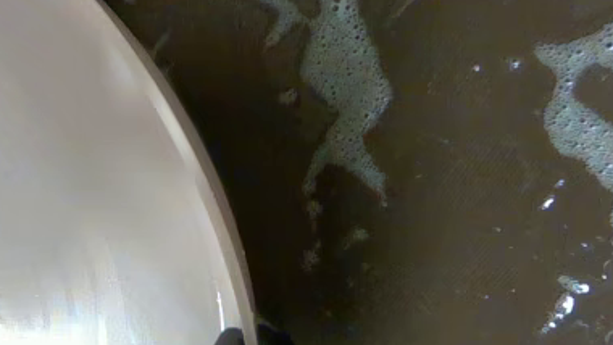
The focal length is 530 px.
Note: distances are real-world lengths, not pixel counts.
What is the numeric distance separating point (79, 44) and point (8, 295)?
0.200 feet

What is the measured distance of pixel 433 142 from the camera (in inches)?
3.24

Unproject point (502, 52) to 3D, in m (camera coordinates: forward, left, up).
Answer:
(0.077, -0.028, 0.017)

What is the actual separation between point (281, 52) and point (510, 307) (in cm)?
5.5

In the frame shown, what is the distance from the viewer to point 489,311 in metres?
0.088

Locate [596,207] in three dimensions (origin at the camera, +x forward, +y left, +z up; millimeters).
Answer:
(80, -42, -5)

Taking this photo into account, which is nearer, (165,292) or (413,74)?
(413,74)

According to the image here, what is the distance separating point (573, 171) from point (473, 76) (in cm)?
2.0

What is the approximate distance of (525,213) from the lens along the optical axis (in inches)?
3.23

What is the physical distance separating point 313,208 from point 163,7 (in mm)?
43

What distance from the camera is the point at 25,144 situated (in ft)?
0.326

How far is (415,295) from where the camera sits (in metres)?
0.090

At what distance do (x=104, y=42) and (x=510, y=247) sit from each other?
0.247ft

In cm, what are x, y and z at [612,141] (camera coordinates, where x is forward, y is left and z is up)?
(7.7, -4.2, 0.4)

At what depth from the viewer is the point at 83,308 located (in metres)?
0.107

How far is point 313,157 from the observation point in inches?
3.44

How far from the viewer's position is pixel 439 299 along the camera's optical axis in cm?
8.9

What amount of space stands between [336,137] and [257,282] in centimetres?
3.1

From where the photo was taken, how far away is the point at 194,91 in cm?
8.9
